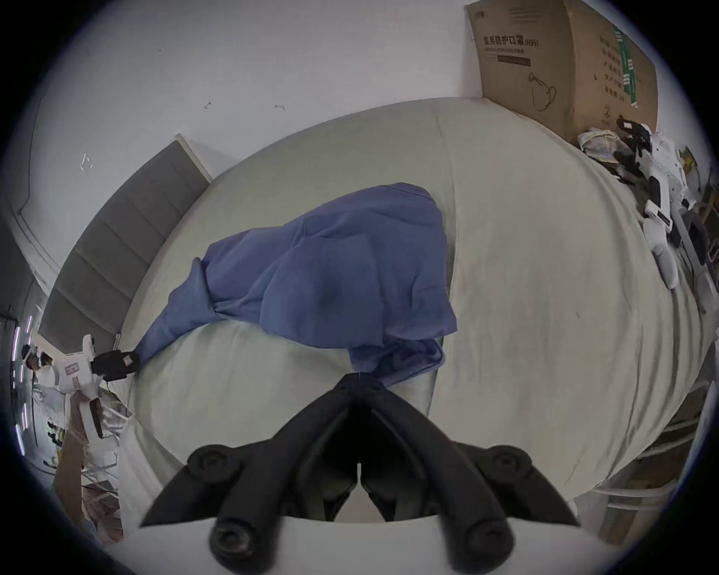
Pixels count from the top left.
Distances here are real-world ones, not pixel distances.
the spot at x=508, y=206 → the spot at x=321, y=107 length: 93.4 cm.
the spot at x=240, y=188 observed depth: 55.0 cm.
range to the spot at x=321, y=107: 71.7 cm.
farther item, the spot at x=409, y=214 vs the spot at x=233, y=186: The spot at x=233, y=186.
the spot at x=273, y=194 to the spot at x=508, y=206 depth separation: 20.2 cm.
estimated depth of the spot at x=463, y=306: 16.9 cm.
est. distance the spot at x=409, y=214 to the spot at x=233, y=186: 70.5 cm.
